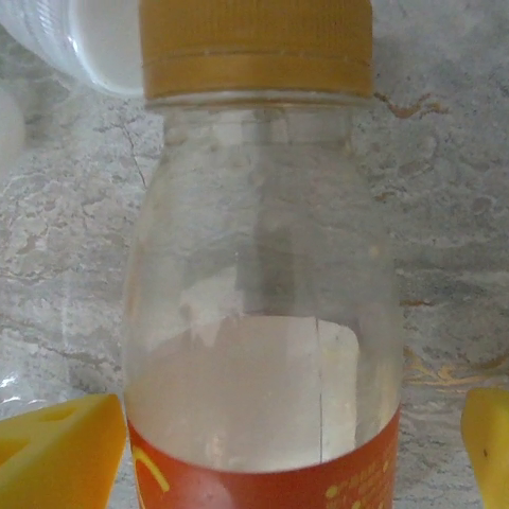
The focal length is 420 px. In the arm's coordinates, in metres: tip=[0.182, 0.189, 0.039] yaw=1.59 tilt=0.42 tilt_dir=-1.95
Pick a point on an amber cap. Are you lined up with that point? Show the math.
Amber cap: at (200, 45)
Where the gripper would land: (329, 353)
Offset right in the image: about -0.007 m
Offset up in the image: about 0.072 m
Image right, in the arm's axes = (cos(yaw), sin(yaw)) = (cos(1.59), sin(1.59)) = (-0.019, 1.000)
Image up, in the arm's axes = (-sin(yaw), cos(yaw)) = (-1.000, -0.019)
Move = offset right * image right + offset up * image up = -0.007 * (-0.019, 1.000) + 0.072 * (-1.000, -0.019) = (-0.072, -0.008) m
Target = tip + move = (0.182, 0.189) + (-0.072, -0.008) = (0.110, 0.181) m
Length of the move = sqrt((-0.072)^2 + (-0.008)^2) = 0.072 m
Lined up (within 0.02 m)? 0.072 >= 0.02, so no
